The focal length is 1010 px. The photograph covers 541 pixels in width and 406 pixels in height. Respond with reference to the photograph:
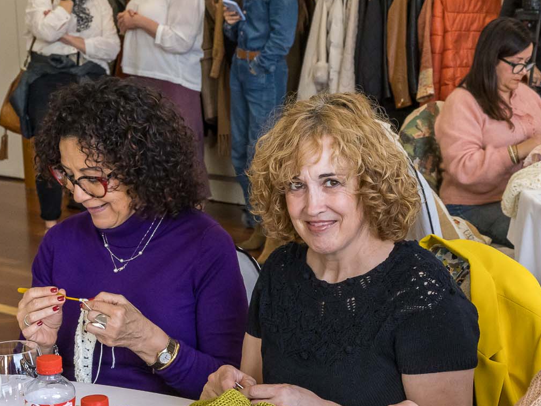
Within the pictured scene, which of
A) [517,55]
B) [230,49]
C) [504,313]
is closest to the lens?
[504,313]

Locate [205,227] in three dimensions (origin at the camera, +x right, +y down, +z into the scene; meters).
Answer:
(-0.15, 0.06, 2.40)

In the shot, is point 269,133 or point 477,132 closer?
point 269,133

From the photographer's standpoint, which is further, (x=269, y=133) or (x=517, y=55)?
(x=517, y=55)

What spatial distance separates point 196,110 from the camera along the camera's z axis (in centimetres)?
643

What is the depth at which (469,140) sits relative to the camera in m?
4.06

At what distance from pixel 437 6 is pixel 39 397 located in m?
4.50

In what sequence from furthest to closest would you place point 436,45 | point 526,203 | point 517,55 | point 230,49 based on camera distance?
1. point 230,49
2. point 436,45
3. point 517,55
4. point 526,203

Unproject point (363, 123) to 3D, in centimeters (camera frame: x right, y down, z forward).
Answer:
(19, -16, 203)

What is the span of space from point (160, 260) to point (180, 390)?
1.05 feet

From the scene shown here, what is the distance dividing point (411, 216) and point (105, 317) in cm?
65

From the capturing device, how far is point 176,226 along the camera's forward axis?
2.40m

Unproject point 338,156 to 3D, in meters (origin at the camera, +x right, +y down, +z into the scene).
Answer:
(0.13, -0.09, 1.98)

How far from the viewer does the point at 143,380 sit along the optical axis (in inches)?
88.8

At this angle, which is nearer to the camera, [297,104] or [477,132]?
[297,104]

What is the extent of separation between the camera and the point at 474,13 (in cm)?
569

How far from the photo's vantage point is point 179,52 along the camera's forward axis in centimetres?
618

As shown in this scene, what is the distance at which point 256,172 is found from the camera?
213cm

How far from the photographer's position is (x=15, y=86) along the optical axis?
678 cm

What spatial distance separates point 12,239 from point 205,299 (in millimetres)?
4328

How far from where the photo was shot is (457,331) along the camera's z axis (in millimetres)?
1836

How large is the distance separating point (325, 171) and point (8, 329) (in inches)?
115

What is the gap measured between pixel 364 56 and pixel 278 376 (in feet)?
14.0
